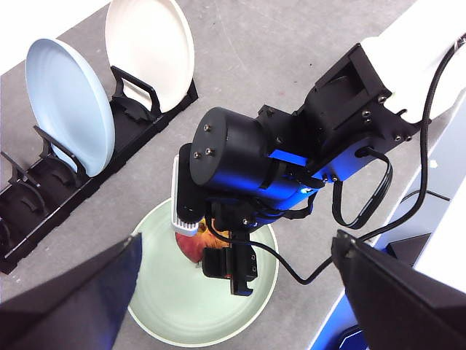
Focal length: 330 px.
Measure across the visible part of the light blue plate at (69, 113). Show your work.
Physical span ≈ 19.4 cm
Edge pixels: (45, 38), (96, 175)
Span in pixels = √((96 − 45)² + (175 − 38)²) = 146 px
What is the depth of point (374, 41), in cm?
21.2
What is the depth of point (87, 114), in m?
0.472
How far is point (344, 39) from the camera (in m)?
0.658
